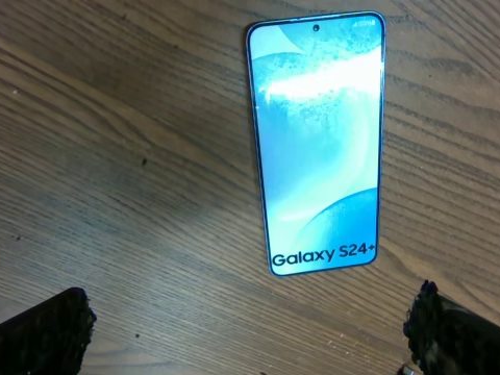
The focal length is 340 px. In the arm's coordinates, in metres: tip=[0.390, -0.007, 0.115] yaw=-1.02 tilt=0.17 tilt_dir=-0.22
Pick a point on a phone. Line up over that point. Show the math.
Phone: at (316, 55)
Spot straight below the gripper: (231, 178)
Error right in the image ~ 0.046 m
Error up in the image ~ 0.071 m
Image right, in the arm's axes = (cos(yaw), sin(yaw)) = (cos(-1.02), sin(-1.02)) = (0.523, -0.852)
Image up, in the arm's axes = (-sin(yaw), cos(yaw)) = (0.852, 0.523)
Move = error right * image right + error up * image up = 0.046 * (0.523, -0.852) + 0.071 * (0.852, 0.523) = (0.085, -0.002) m
New position = tip + move = (0.390, -0.007) + (0.085, -0.002) = (0.475, -0.009) m
Length of the move = sqrt(0.085**2 + (-0.002)**2) = 0.085 m
Lined up to begin with (within 0.02 m)? 0.085 >= 0.02, so no
